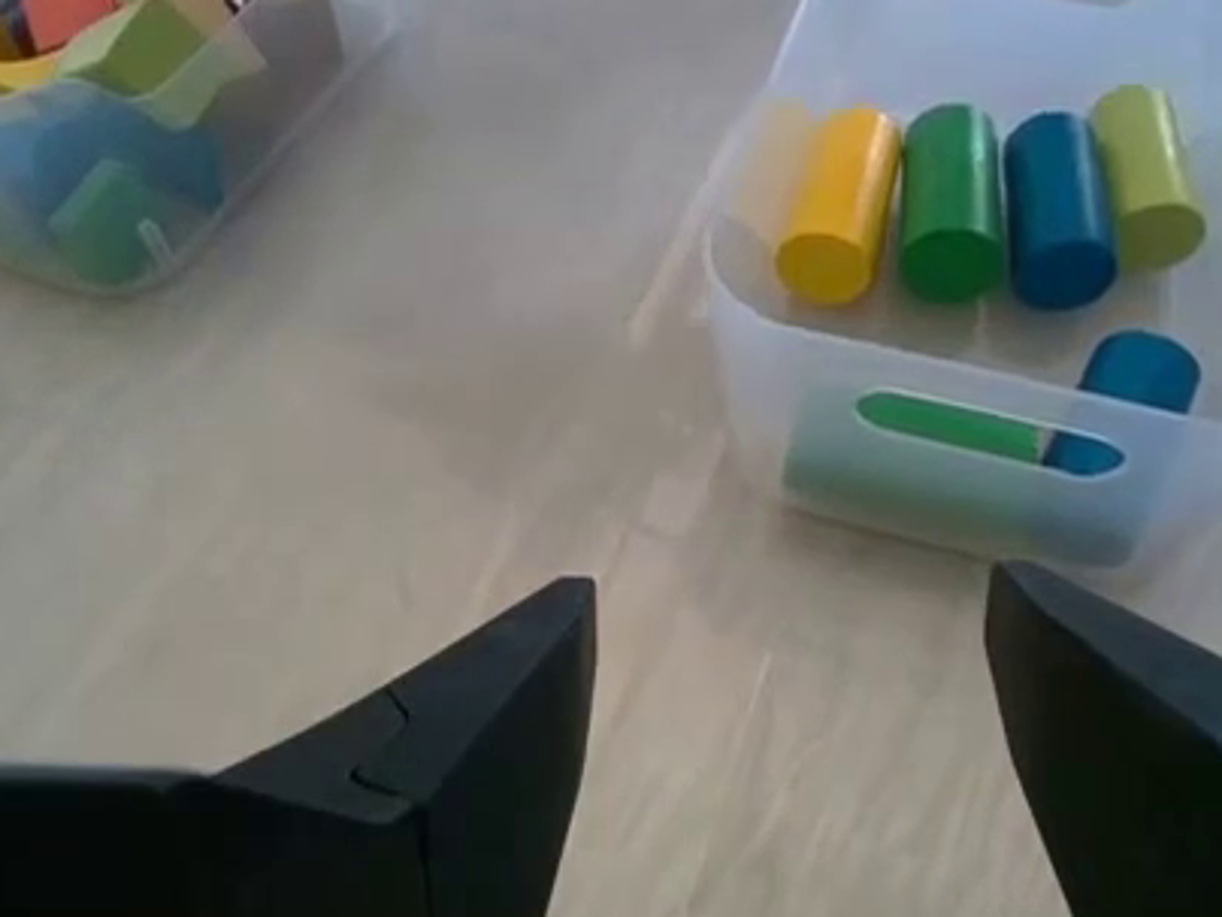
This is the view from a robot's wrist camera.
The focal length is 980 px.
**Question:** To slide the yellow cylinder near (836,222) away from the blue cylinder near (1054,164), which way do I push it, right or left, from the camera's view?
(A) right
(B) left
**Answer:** (B) left

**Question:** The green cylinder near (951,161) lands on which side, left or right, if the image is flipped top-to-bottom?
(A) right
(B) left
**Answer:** (A) right

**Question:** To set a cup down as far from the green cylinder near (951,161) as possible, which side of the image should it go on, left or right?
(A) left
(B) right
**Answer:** (A) left

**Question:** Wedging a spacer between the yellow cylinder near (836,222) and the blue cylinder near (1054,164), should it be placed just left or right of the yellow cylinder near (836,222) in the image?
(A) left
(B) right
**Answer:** (B) right

